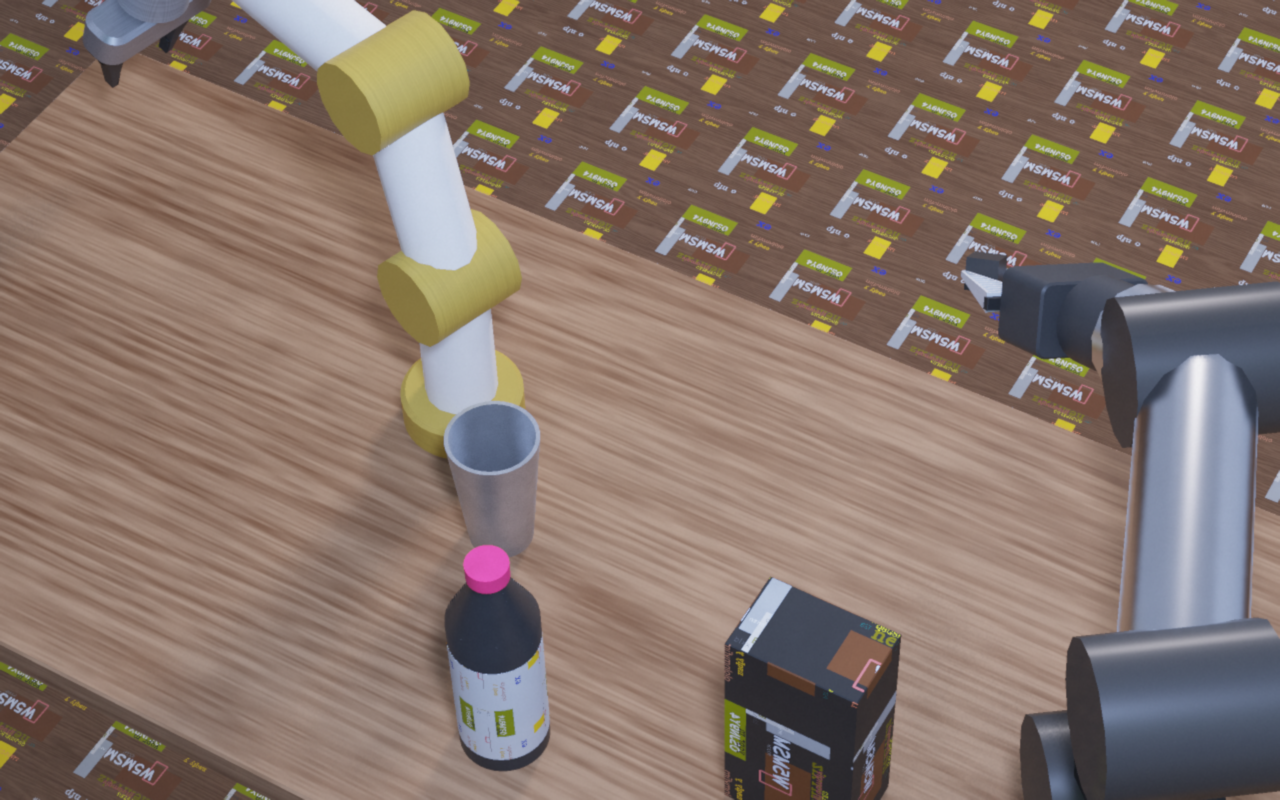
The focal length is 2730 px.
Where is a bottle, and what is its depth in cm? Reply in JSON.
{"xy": [497, 665], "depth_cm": 181.7}
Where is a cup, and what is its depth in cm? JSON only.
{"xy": [495, 473], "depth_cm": 194.5}
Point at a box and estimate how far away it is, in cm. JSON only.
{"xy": [808, 700], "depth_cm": 175.4}
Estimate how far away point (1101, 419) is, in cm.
333.7
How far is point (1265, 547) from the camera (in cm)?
202.7
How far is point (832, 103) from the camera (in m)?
3.712
